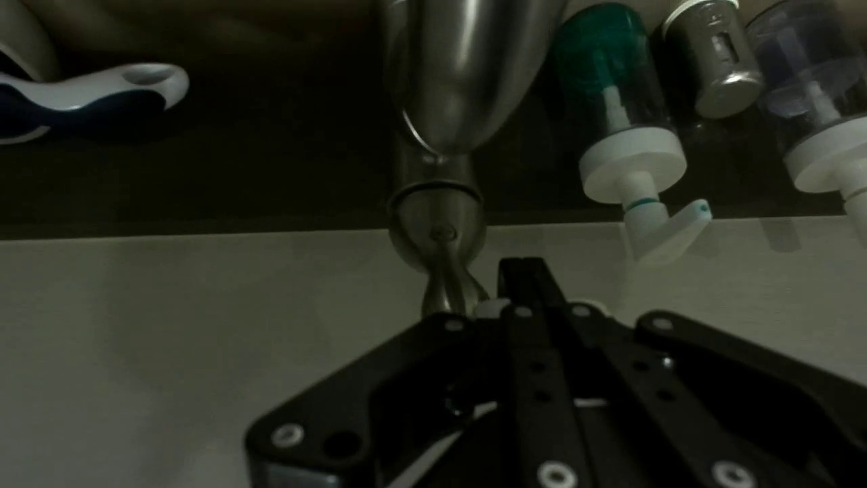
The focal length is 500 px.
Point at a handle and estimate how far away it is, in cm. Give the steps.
Location: (118, 95)
Opposite edges: (92, 73), (96, 125)
Size in pixels = sqrt((96 - 92)^2 + (125 - 73)^2) = 52 px
Actual size ≈ 3.1 cm
Distance from the camera = focal length * actual size / size in pixels = 500 * 3.1 / 52 = 29.8 cm
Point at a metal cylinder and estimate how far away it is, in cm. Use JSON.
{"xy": [702, 29], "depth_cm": 31.6}
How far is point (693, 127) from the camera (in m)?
0.362
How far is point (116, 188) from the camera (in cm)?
35.4
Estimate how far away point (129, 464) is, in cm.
30.0
